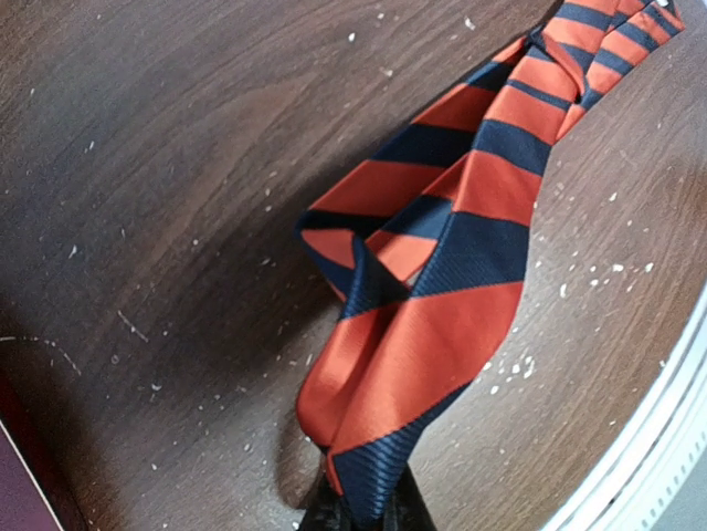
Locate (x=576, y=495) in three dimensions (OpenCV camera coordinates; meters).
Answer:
(0.133, 0.137, 0.179)

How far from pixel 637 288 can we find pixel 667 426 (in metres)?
0.118

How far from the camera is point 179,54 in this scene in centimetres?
13.6

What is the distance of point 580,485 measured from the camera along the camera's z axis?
17.9cm

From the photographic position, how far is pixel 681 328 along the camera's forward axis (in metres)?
0.196

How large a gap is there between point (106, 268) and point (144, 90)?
0.081 meters

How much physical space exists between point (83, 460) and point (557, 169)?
28.0 cm

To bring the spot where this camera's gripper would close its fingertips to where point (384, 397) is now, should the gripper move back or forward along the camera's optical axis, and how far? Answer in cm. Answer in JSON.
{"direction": "back", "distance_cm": 2.0}

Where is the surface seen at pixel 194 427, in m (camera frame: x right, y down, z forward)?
(-0.073, 0.065, 0.140)

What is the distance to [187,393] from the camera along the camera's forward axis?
13.9cm

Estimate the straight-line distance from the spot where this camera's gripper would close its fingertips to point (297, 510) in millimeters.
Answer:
85

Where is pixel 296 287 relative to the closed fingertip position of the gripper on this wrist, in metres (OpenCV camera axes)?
(-0.028, -0.048, 0.054)

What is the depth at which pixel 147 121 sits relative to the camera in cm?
13.5

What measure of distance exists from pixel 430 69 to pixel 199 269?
0.139m

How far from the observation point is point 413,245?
0.495ft

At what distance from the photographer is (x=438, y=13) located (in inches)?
6.28

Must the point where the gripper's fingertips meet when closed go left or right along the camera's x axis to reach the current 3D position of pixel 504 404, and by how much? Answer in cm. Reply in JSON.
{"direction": "right", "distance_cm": 6.8}

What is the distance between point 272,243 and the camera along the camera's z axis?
0.479 ft

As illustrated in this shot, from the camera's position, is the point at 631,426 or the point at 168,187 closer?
the point at 168,187

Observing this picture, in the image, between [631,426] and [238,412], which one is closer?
[238,412]

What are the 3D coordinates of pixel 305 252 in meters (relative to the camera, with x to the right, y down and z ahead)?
(-0.024, -0.009, 0.148)

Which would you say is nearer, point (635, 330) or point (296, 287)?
point (296, 287)

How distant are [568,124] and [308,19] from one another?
0.145 meters

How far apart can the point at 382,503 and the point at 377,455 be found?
1.1 centimetres

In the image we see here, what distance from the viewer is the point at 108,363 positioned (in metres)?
0.132
